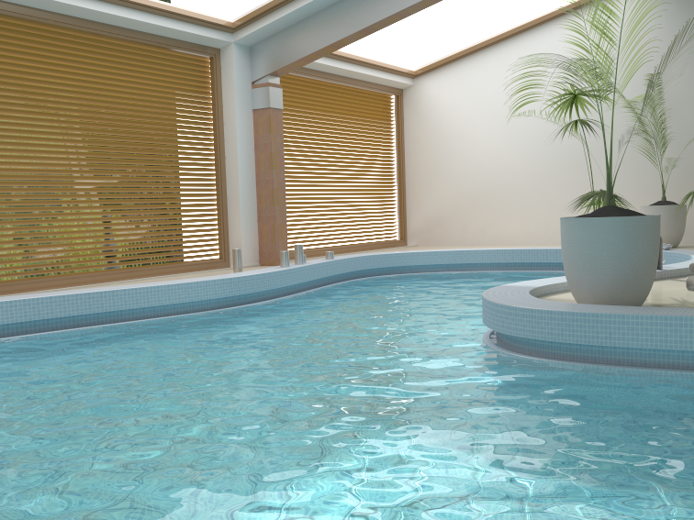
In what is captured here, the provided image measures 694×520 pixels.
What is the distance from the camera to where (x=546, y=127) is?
14301 mm

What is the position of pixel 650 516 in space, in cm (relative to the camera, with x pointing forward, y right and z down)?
(262, 97, 82)

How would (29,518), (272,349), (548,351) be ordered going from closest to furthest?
(29,518), (548,351), (272,349)

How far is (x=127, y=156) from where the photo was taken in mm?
10058

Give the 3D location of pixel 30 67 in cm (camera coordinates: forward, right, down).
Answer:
(885, -345, -210)

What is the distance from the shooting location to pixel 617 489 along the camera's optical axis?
113 inches

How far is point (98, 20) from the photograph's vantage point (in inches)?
367

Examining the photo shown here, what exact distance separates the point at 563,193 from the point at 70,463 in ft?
39.7

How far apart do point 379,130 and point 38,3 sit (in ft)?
26.0

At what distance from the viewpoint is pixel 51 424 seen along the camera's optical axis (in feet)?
13.1

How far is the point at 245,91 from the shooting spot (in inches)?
444

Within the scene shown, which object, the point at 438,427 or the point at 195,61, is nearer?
the point at 438,427

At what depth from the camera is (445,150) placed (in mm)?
15326

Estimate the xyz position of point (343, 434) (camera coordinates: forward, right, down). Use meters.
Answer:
(3.68, -0.01, 0.79)

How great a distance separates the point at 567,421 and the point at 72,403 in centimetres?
262

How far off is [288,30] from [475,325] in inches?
228

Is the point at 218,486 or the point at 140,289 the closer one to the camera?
the point at 218,486

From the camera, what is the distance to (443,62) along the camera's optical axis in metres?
15.1

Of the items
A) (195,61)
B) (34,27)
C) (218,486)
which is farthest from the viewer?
(195,61)

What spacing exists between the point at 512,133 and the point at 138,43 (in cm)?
712

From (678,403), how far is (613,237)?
159 cm

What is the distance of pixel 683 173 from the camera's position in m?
13.2
